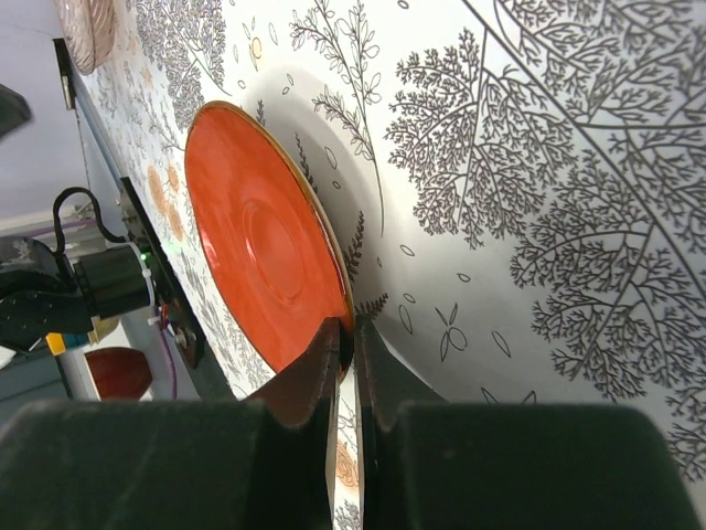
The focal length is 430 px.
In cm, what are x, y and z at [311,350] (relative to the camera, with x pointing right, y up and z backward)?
(-1.0, -2.0, -10.8)

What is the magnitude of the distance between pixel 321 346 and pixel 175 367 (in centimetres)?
44.1

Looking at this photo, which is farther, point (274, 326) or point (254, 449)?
point (274, 326)

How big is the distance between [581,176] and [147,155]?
0.33 meters

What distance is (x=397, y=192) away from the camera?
12.7 cm

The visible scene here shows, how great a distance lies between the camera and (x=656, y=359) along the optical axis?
83 millimetres

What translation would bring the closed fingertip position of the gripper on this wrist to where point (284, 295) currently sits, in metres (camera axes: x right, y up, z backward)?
(-0.028, 0.008, -0.034)

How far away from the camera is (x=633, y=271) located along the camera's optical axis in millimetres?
82

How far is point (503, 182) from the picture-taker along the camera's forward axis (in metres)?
0.10

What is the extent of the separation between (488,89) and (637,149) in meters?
0.03

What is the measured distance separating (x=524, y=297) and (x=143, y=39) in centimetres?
28.4

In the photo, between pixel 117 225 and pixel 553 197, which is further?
pixel 117 225

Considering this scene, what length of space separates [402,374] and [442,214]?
46 millimetres

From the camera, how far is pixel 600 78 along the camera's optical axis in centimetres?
7.7

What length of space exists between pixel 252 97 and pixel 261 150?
55mm

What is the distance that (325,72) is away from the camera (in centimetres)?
13.7

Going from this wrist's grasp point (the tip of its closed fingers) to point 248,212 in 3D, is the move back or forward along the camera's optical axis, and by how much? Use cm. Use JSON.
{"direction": "forward", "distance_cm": 3.3}

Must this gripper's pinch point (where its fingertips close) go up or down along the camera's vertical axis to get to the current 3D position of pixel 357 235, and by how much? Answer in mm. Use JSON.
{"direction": "up", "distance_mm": 31}

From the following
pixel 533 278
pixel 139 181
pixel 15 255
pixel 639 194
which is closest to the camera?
pixel 639 194

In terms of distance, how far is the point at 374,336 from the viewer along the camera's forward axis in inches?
4.73

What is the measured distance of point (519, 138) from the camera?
3.65 inches

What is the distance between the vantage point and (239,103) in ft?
0.62

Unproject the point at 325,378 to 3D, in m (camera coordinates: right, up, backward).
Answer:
(-0.006, -0.023, -0.091)

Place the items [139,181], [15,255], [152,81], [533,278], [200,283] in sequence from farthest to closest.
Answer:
[139,181] > [15,255] > [200,283] > [152,81] > [533,278]

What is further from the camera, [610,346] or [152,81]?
[152,81]

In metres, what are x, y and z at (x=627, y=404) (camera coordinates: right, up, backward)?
(0.058, -0.029, -0.091)

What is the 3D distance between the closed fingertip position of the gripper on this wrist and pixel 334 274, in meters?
0.03
